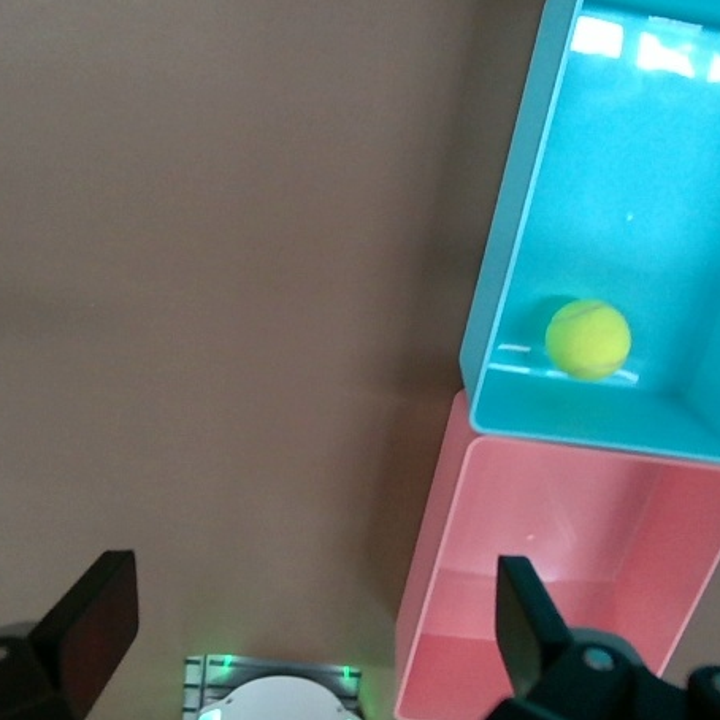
A card covers exactly one half of the image, right or left. Which half must it be if the tennis ball is showing?
Left

To centre the blue bin at column 684, row 187 in the photo, should the blue bin at column 684, row 187 be slid left or right, as seen from the camera?
Left

